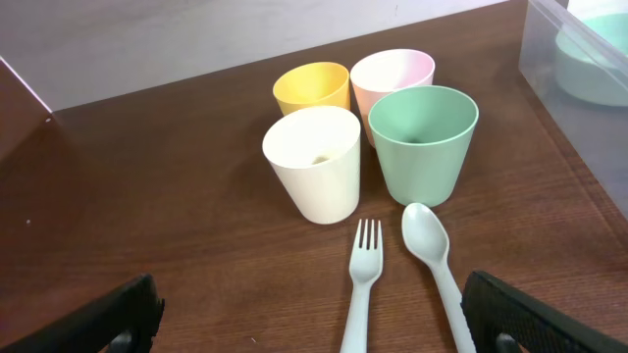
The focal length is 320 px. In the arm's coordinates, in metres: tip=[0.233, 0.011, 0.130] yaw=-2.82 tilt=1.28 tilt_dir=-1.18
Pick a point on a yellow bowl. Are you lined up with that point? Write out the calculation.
Yellow bowl: pixel (312, 84)
Going straight down, the gripper lands: below the image
Error right in the image ≈ -0.019 m
Error up in the image ≈ 0.275 m
Image right, in the arm's axes = (cos(yaw), sin(yaw)) = (cos(-2.82), sin(-2.82)) = (-0.949, -0.316)
Image up, in the arm's axes = (-sin(yaw), cos(yaw)) = (0.316, -0.949)
Move = error right × image right + error up × image up = -0.019 × (-0.949, -0.316) + 0.275 × (0.316, -0.949) = (0.105, -0.255) m
Goal = tip + move = (0.233, 0.011) + (0.105, -0.255) = (0.338, -0.244) m
Distance to move = √(0.105² + (-0.255)²) = 0.276 m
Lined up (within 0.02 m)? 0.276 ≥ 0.02, so no
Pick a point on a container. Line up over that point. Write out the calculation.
Container: pixel (574, 44)
Going straight down, the gripper lands: below the image
Error right in the image ≈ 0.193 m
Error up in the image ≈ 0.199 m
Image right, in the arm's axes = (cos(yaw), sin(yaw)) = (cos(-2.82), sin(-2.82)) = (-0.949, -0.316)
Image up, in the arm's axes = (-sin(yaw), cos(yaw)) = (0.316, -0.949)
Move = error right × image right + error up × image up = 0.193 × (-0.949, -0.316) + 0.199 × (0.316, -0.949) = (-0.120, -0.250) m
Goal = tip + move = (0.233, 0.011) + (-0.120, -0.250) = (0.113, -0.239) m
Distance to move = √((-0.120)² + (-0.250)²) = 0.277 m
Lined up before moving (within 0.02 m)? 0.277 ≥ 0.02, so no
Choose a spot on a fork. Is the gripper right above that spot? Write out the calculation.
Fork: pixel (367, 253)
Going straight down, the gripper lands: below the image
Error right in the image ≈ 0.014 m
Error up in the image ≈ 0.098 m
Image right, in the arm's axes = (cos(yaw), sin(yaw)) = (cos(-2.82), sin(-2.82)) = (-0.949, -0.316)
Image up, in the arm's axes = (-sin(yaw), cos(yaw)) = (0.316, -0.949)
Move = error right × image right + error up × image up = 0.014 × (-0.949, -0.316) + 0.098 × (0.316, -0.949) = (0.018, -0.097) m
Goal = tip + move = (0.233, 0.011) + (0.018, -0.097) = (0.251, -0.086) m
Distance to move = √(0.018² + (-0.097)²) = 0.099 m
Lined up (within 0.02 m)? 0.099 ≥ 0.02, so no
